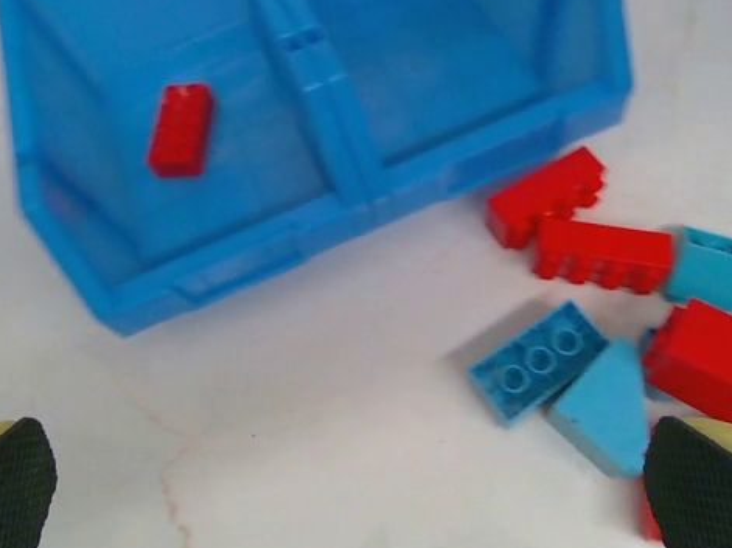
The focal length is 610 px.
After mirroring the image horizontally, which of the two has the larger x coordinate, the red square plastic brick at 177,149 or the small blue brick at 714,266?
The red square plastic brick
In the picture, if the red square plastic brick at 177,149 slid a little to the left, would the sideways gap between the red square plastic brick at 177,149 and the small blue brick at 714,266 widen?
Yes
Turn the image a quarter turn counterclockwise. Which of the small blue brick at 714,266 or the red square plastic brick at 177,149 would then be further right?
The small blue brick
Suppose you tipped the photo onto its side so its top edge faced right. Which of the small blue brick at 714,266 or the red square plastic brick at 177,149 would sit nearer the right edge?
The red square plastic brick
